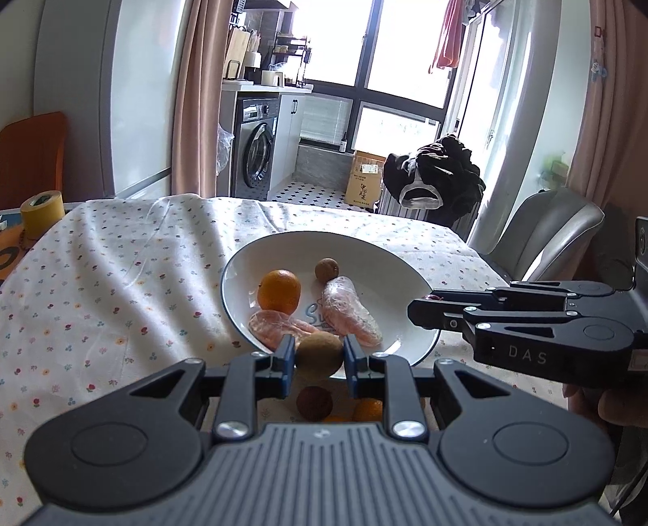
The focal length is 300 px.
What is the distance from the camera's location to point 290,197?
2.462 meters

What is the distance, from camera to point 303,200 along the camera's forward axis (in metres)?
2.422

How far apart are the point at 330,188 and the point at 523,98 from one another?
203.8cm

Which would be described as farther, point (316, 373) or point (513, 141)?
point (513, 141)

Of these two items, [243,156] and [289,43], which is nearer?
[243,156]

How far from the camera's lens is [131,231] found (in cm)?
36.1

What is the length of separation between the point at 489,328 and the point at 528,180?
1326 mm

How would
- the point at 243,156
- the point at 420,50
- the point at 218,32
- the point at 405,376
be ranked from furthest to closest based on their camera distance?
the point at 420,50 > the point at 243,156 > the point at 218,32 > the point at 405,376

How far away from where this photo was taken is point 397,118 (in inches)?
97.55

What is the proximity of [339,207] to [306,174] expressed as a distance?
0.610 m

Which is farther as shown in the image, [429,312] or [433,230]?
[433,230]

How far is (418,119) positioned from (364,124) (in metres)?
0.516

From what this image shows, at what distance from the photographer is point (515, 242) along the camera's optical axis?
1.084 meters

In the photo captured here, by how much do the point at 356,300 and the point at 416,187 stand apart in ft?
3.340

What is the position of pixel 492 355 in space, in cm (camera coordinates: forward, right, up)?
(12.3, 8.2, -4.1)

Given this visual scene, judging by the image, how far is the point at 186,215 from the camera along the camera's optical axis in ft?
1.386

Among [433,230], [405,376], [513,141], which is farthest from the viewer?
[513,141]

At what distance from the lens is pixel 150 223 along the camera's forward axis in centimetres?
38.8

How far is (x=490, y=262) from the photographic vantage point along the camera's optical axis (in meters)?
1.161

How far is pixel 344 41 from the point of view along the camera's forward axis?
2.171 m

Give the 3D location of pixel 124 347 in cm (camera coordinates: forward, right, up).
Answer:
(21.2, -16.7, -6.6)

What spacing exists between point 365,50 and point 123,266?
277.0 centimetres

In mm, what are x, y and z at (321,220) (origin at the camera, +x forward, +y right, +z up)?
(483, 2, 81)
